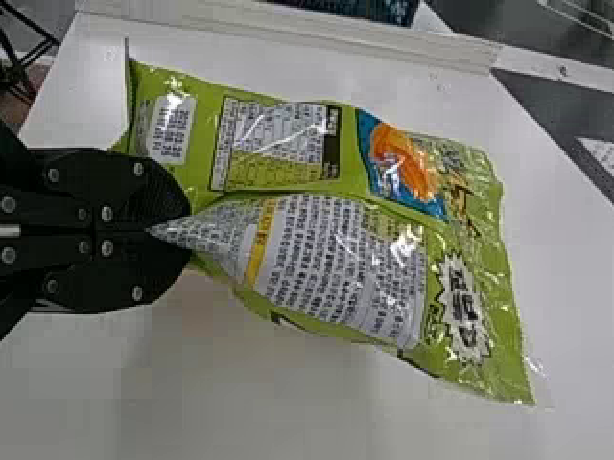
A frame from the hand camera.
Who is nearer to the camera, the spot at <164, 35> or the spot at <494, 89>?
The spot at <164, 35>
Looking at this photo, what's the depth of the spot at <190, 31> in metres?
0.509 m
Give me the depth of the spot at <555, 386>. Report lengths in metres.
0.277 m
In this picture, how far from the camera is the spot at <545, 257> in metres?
0.370 m
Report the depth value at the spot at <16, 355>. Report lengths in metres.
0.212 m
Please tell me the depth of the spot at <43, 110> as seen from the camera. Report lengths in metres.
0.344 m
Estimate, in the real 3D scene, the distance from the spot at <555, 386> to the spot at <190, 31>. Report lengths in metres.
0.522 m
